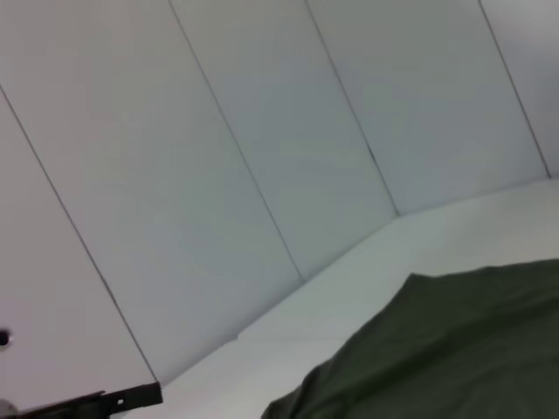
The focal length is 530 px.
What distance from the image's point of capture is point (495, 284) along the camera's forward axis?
0.715 meters

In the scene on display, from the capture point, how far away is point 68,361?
888 mm

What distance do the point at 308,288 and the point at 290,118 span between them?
0.395m

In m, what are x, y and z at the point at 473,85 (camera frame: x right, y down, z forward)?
(0.398, -0.267, 1.120)

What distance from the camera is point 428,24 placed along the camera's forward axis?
1131 millimetres

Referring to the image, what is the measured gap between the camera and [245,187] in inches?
44.79

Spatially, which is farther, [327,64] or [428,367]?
[327,64]

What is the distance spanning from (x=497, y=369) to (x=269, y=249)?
0.676 m

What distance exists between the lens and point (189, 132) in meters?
1.085

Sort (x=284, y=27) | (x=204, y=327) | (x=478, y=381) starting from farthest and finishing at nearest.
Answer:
1. (x=284, y=27)
2. (x=204, y=327)
3. (x=478, y=381)

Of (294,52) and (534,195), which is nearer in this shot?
(534,195)

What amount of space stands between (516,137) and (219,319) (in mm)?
712

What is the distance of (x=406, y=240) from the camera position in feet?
3.771

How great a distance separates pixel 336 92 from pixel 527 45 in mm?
447

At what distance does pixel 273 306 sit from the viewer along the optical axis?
1.131 metres

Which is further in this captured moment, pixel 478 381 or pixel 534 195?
pixel 534 195

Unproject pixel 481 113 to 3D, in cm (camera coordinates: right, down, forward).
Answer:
(41.9, -21.3, 113.1)

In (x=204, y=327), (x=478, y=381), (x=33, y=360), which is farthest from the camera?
(x=204, y=327)

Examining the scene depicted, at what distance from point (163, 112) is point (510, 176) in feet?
2.426

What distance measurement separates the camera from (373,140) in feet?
4.318

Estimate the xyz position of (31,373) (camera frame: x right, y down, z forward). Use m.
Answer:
(-0.403, 0.256, 0.855)

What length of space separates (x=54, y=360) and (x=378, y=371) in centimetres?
55.7

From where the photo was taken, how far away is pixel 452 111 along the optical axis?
1.170 m
